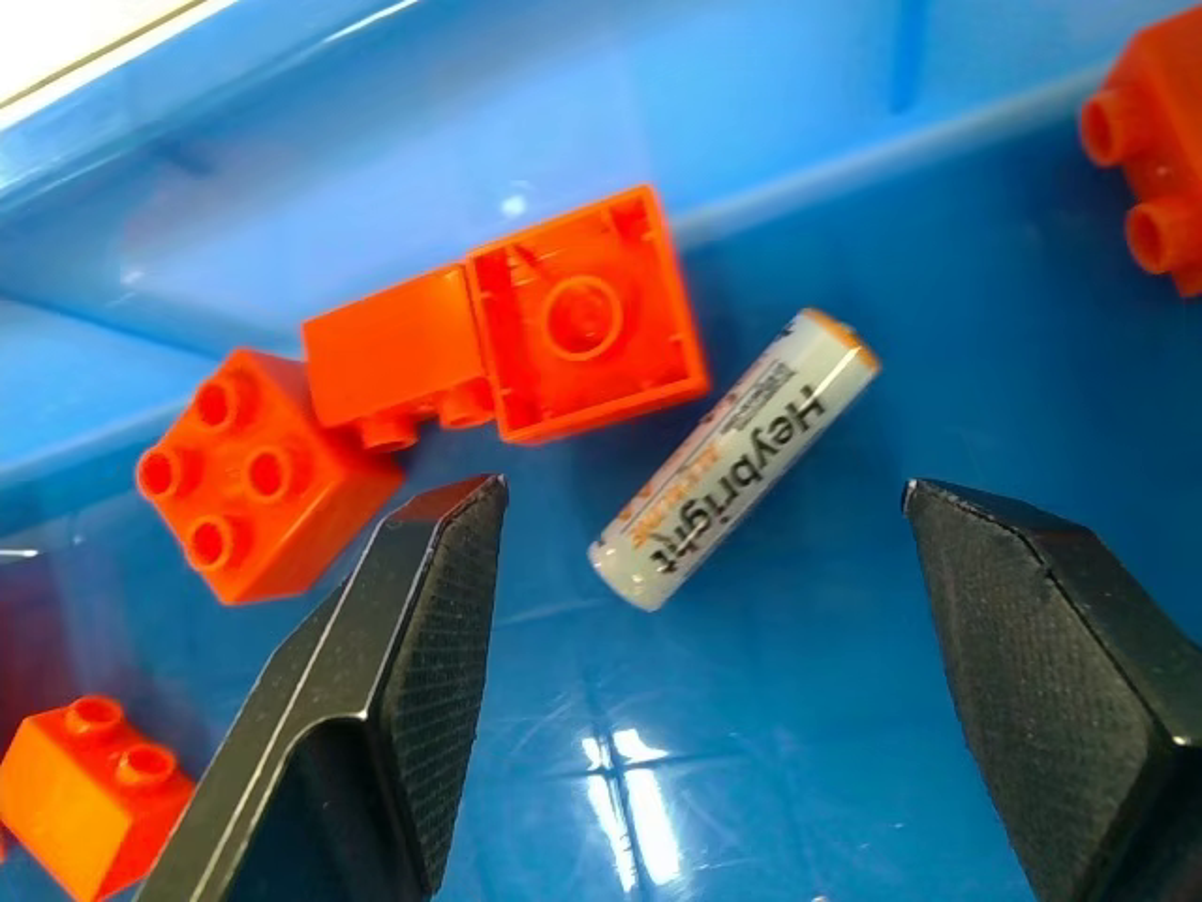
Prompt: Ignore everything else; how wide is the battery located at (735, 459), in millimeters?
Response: 14 mm

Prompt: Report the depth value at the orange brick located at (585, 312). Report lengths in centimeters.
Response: 11.1 cm

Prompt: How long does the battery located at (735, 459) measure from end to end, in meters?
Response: 0.052 m

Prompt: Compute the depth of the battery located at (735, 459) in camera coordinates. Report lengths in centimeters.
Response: 11.1 cm

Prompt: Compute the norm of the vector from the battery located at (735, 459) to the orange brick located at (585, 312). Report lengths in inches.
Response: 1.2 in

